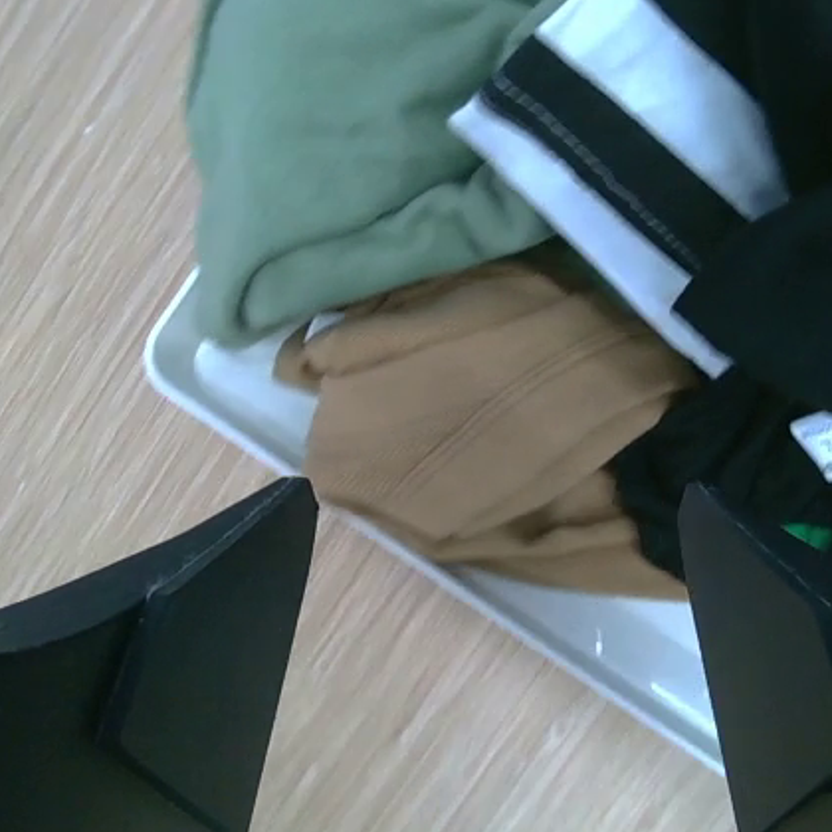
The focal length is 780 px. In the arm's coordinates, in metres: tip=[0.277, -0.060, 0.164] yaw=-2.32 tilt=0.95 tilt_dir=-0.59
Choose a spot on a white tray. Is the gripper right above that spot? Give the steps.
White tray: pixel (628, 648)
Spot straight below the gripper: (553, 489)
Error right in the picture ≈ 0.020 m
Error up in the picture ≈ -0.054 m
Picture right, in the arm's axes = (cos(yaw), sin(yaw)) = (cos(-2.32), sin(-2.32)) = (-0.681, -0.732)
Picture up, in the arm's axes = (-sin(yaw), cos(yaw)) = (0.732, -0.681)
Move = error right · picture right + error up · picture up = 0.020 · (-0.681, -0.732) + (-0.054) · (0.732, -0.681) = (-0.053, 0.022) m
Goal = tip + move = (0.277, -0.060) + (-0.053, 0.022) = (0.224, -0.038) m
Distance to move = √((-0.053)² + 0.022²) = 0.057 m
Lined up (within 0.02 m)? 0.057 ≥ 0.02, so no
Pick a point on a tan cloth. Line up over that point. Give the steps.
Tan cloth: pixel (484, 391)
Spot straight below the gripper: (553, 489)
Error right in the picture ≈ -0.019 m
Error up in the picture ≈ 0.028 m
Picture right, in the arm's axes = (cos(yaw), sin(yaw)) = (cos(-2.32), sin(-2.32)) = (-0.681, -0.732)
Picture up, in the arm's axes = (-sin(yaw), cos(yaw)) = (0.732, -0.681)
Move = error right · picture right + error up · picture up = -0.019 · (-0.681, -0.732) + 0.028 · (0.732, -0.681) = (0.033, -0.005) m
Goal = tip + move = (0.277, -0.060) + (0.033, -0.005) = (0.310, -0.065) m
Distance to move = √(0.033² + (-0.005)²) = 0.033 m
Lined up before moving (within 0.02 m)? 0.033 ≥ 0.02, so no
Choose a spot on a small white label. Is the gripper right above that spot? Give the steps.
Small white label: pixel (827, 436)
Spot straight below the gripper: (553, 489)
Error right in the picture ≈ 0.073 m
Error up in the picture ≈ 0.014 m
Picture right, in the arm's axes = (cos(yaw), sin(yaw)) = (cos(-2.32), sin(-2.32)) = (-0.681, -0.732)
Picture up, in the arm's axes = (-sin(yaw), cos(yaw)) = (0.732, -0.681)
Move = error right · picture right + error up · picture up = 0.073 · (-0.681, -0.732) + 0.014 · (0.732, -0.681) = (-0.039, -0.063) m
Goal = tip + move = (0.277, -0.060) + (-0.039, -0.063) = (0.238, -0.123) m
Distance to move = √((-0.039)² + (-0.063)²) = 0.074 m
Lined up (within 0.02 m)? 0.074 ≥ 0.02, so no
